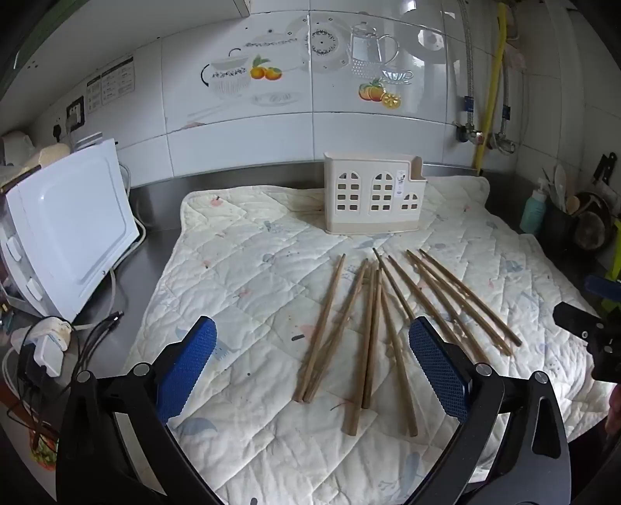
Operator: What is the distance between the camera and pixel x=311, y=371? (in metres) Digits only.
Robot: 0.215
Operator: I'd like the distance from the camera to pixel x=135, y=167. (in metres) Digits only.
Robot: 0.443
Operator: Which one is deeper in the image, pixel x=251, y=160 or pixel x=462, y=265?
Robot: pixel x=251, y=160
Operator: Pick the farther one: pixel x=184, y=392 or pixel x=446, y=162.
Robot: pixel x=446, y=162
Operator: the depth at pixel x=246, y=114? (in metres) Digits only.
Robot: 0.427
